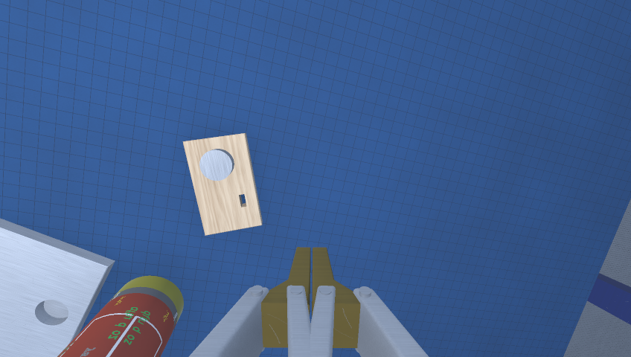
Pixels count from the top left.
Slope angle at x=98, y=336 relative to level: 90°
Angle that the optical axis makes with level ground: 76°
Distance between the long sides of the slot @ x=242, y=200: 0.4 cm
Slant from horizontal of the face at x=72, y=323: 0°
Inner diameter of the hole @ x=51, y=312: 2.1 cm
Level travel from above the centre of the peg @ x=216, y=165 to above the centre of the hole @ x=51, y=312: 16.3 cm
